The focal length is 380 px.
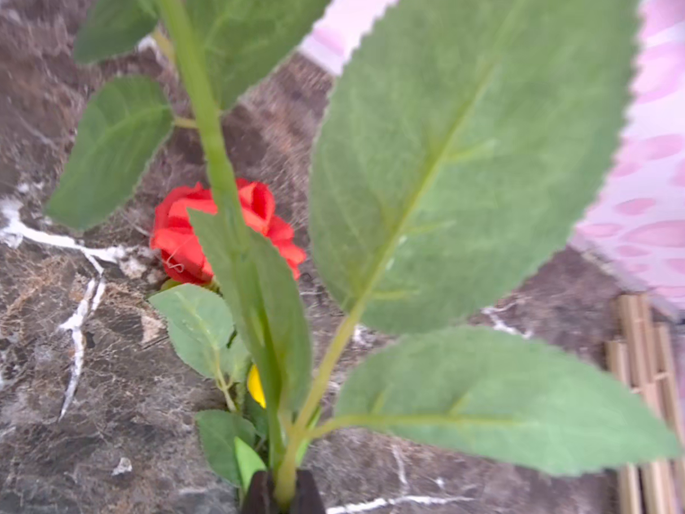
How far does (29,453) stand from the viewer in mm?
170

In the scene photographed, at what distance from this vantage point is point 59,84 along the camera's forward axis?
195 millimetres

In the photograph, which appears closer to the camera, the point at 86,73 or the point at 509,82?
the point at 509,82

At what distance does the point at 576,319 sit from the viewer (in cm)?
49.3

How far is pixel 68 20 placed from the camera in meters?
0.202

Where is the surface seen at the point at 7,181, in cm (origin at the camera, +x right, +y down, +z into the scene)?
(-17.6, -3.8, 17.6)

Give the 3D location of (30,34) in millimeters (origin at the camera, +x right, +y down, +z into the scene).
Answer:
(-172, -115, 189)

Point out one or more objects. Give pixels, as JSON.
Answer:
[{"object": "stem", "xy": [217, 142]}]

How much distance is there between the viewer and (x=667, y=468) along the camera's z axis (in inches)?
21.93

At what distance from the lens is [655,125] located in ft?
1.196

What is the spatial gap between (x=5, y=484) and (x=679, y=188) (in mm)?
589

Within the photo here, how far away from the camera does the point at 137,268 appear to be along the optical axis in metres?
0.210

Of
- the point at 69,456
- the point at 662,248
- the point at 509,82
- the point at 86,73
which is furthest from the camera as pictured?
the point at 662,248

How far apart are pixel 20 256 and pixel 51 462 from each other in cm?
10.4

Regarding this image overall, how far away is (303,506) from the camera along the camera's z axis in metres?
0.075

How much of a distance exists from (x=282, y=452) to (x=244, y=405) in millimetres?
168

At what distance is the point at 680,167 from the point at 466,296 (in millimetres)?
450

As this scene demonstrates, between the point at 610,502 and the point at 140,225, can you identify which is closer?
the point at 140,225
